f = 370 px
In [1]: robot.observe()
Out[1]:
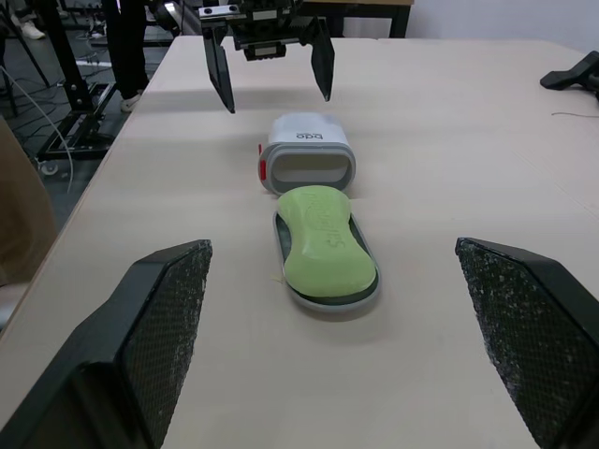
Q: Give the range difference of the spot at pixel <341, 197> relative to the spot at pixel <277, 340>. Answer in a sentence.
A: With the spot at pixel <277, 340> set to zero depth, the spot at pixel <341, 197> sits at 2.6 inches.
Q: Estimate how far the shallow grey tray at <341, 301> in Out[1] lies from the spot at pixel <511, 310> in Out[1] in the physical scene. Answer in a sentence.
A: Taking depth into account, the spot at pixel <511, 310> in Out[1] and the shallow grey tray at <341, 301> in Out[1] are 4.7 inches apart.
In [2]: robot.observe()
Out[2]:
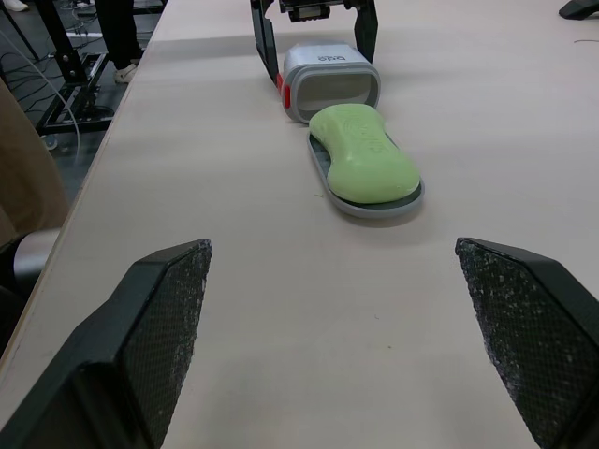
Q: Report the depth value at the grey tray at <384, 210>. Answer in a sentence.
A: The distance from the camera to the grey tray at <384, 210> is 7.5 inches.
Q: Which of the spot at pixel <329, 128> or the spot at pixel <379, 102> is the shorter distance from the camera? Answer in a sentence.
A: Measured from the camera, the closer of the spot at pixel <329, 128> and the spot at pixel <379, 102> is the spot at pixel <329, 128>.
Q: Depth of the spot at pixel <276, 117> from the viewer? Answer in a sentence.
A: In this image, the depth of the spot at pixel <276, 117> is roughly 11.6 inches.
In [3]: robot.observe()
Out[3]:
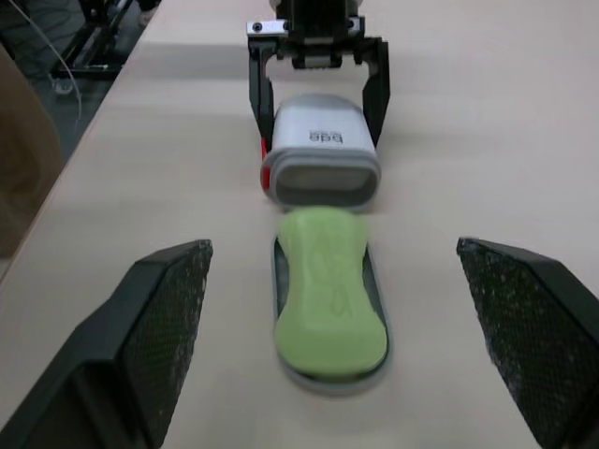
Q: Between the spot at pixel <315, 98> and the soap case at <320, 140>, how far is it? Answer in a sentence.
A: Between the soap case at <320, 140> and the spot at pixel <315, 98>, the distance is 2.0 inches.
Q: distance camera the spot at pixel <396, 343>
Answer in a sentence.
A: The spot at pixel <396, 343> appears at a camera distance of 6.7 inches.
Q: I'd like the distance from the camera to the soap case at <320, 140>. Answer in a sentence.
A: The distance between the lens and the soap case at <320, 140> is 8.3 inches.
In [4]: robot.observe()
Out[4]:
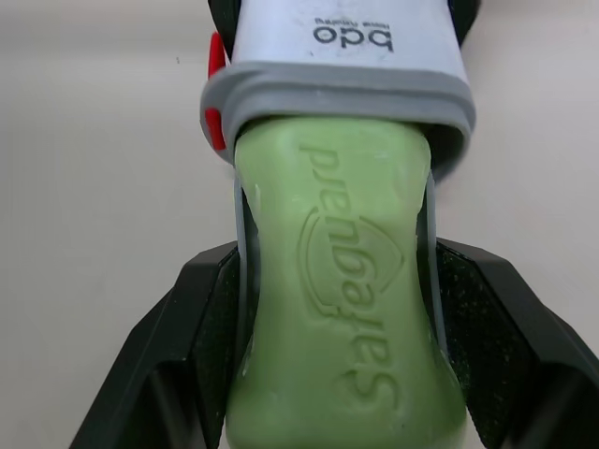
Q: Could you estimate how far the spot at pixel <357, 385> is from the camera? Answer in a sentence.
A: The estimated depth of the spot at pixel <357, 385> from the camera is 2.6 inches.
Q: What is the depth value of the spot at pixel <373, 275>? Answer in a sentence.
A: The camera sees the spot at pixel <373, 275> at a depth of 2.8 inches.
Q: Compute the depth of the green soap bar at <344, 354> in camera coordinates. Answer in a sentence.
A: The z-distance from the camera to the green soap bar at <344, 354> is 2.6 inches.
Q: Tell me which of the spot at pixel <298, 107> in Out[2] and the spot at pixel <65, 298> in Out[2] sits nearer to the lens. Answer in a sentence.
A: The spot at pixel <298, 107> in Out[2] and the spot at pixel <65, 298> in Out[2] differ in depth, and the closer of them is the spot at pixel <65, 298> in Out[2].
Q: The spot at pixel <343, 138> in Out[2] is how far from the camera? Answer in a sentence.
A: Measured from the camera, the spot at pixel <343, 138> in Out[2] is 8.3 inches away.
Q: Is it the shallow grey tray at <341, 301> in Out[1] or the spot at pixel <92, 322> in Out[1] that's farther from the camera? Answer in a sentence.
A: Of the two, the shallow grey tray at <341, 301> in Out[1] and the spot at pixel <92, 322> in Out[1], the farther is the shallow grey tray at <341, 301> in Out[1].
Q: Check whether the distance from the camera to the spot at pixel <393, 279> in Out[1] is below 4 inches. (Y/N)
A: N
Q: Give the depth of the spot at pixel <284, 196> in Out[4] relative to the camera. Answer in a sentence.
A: From where the picture was taken, the spot at pixel <284, 196> in Out[4] is about 3.0 inches away.
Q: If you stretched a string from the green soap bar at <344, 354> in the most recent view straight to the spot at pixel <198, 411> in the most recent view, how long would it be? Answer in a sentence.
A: In the real scene, the green soap bar at <344, 354> in the most recent view and the spot at pixel <198, 411> in the most recent view are separated by 1.1 inches, point to point.
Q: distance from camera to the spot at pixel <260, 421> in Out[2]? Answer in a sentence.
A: The distance between the lens and the spot at pixel <260, 421> in Out[2] is 4.6 inches.
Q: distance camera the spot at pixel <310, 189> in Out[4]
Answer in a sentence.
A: The camera sees the spot at pixel <310, 189> in Out[4] at a depth of 3.0 inches.
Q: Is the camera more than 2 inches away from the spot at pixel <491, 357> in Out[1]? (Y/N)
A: Y
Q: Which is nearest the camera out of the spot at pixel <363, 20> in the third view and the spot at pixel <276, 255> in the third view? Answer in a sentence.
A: Of the spot at pixel <363, 20> in the third view and the spot at pixel <276, 255> in the third view, the one in front from the camera's view is the spot at pixel <276, 255> in the third view.
